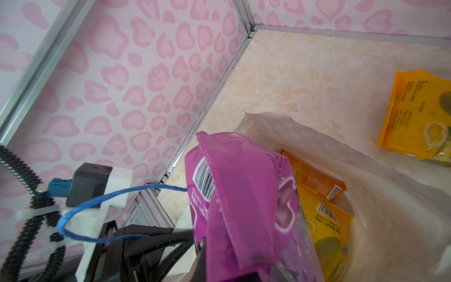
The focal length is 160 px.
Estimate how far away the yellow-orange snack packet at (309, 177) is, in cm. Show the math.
Real span ≈ 3.6 cm
Edges: (305, 185), (314, 168)
Span in pixels = sqrt((314 - 305)^2 + (185 - 168)^2) = 19 px
Distance = focal length * real span / span in pixels = 160 * 3.6 / 19 = 30.3 cm
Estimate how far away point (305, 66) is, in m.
0.457
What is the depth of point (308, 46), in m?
0.471
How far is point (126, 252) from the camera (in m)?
0.154
